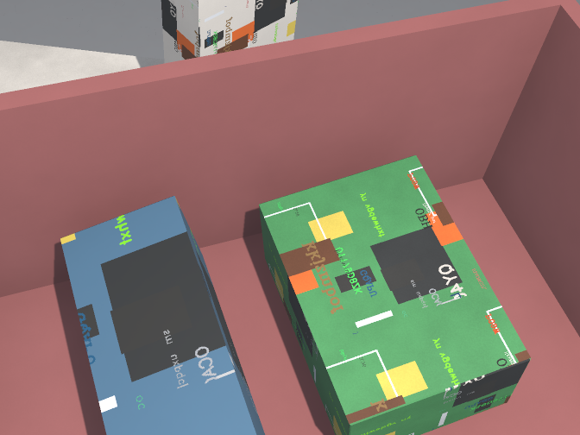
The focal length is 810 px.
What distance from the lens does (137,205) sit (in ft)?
1.627

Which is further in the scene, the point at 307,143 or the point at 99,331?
the point at 307,143

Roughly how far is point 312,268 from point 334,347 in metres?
0.051

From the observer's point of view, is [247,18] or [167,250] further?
[247,18]

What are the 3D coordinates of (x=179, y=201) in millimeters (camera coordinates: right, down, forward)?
(-69, -10, 508)

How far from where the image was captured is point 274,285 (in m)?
0.546

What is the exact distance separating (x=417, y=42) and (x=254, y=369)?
0.223 m

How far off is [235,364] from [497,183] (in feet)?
0.871

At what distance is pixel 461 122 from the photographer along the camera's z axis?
21.49 inches

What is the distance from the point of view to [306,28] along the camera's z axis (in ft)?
6.852

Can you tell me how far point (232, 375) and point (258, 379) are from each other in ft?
0.317

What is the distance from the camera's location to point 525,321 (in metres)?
0.547

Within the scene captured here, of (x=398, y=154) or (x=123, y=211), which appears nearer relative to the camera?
(x=123, y=211)

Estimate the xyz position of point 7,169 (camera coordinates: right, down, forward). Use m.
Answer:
(-0.151, -0.026, 0.431)

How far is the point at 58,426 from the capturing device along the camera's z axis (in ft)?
1.564

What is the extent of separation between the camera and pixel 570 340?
54.1 centimetres

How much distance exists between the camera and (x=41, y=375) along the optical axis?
0.494m
